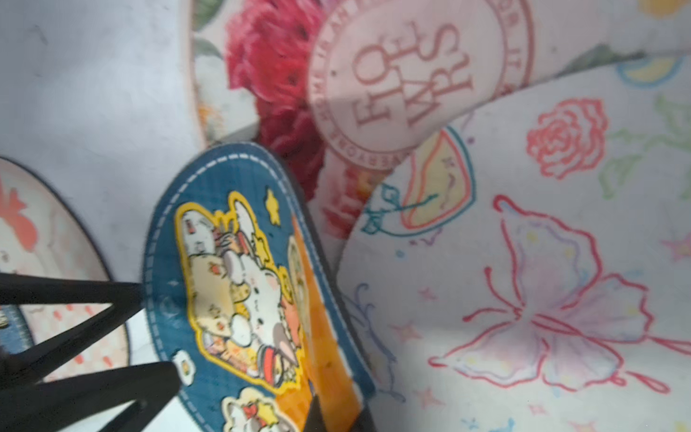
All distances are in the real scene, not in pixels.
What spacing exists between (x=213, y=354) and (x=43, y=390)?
75 mm

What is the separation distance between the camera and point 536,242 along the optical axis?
101 mm

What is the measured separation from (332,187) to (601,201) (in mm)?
83

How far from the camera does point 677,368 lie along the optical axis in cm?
9.7

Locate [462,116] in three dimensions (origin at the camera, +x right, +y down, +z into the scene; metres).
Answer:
(0.035, -0.028, 0.099)

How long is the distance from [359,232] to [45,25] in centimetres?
17.6

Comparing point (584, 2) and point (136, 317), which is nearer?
point (584, 2)

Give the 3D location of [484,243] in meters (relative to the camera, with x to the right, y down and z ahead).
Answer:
(0.046, 0.009, 0.107)

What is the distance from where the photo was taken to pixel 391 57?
0.337 feet

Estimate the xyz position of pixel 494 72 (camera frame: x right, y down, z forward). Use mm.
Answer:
(43, -38, 95)

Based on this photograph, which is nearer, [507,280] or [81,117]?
[507,280]

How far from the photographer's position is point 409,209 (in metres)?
0.112

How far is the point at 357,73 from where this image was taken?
107 millimetres

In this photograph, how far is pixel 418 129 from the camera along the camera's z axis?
105 mm

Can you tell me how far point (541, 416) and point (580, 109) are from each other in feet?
0.321

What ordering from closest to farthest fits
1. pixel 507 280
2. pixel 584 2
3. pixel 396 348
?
pixel 584 2, pixel 507 280, pixel 396 348

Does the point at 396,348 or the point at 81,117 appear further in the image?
the point at 81,117

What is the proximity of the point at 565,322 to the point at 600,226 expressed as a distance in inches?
1.21

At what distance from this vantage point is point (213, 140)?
13.3 centimetres

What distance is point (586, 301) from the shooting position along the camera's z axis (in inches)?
3.96

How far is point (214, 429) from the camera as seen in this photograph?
17.3 centimetres

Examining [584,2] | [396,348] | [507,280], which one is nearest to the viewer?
[584,2]

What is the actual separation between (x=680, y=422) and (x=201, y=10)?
0.208 metres
